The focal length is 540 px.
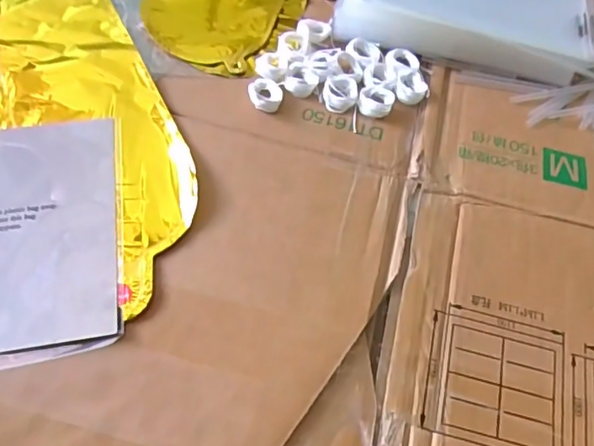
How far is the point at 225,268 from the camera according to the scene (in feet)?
1.12

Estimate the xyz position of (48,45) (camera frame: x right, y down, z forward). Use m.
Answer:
(-0.207, -0.148, 0.445)

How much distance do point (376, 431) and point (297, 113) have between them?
0.782 feet

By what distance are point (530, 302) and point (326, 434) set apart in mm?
158

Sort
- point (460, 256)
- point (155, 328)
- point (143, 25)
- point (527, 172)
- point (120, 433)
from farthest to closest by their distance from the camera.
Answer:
point (143, 25) > point (527, 172) > point (460, 256) > point (155, 328) > point (120, 433)

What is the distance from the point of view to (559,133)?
42.7 centimetres

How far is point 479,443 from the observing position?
304 mm

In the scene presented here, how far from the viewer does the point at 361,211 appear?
376 millimetres

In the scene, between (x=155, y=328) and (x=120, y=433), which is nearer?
(x=120, y=433)

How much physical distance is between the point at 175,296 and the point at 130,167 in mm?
104

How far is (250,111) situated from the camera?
415 millimetres

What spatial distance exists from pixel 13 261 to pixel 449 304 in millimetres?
280

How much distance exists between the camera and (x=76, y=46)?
44.7 centimetres

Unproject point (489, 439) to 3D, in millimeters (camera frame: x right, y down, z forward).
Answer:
(110, 124, 306)

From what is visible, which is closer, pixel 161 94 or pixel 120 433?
pixel 120 433

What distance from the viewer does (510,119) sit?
431 mm

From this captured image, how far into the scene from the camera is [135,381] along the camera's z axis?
305mm

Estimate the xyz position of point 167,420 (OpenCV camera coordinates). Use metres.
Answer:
(-0.072, 0.110, 0.297)

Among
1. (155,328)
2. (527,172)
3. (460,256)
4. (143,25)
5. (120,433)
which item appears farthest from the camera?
(143,25)

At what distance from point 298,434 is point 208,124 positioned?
227 mm

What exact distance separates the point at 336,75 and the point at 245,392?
10.18 inches

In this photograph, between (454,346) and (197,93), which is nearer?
(454,346)

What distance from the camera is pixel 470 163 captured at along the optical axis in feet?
1.32
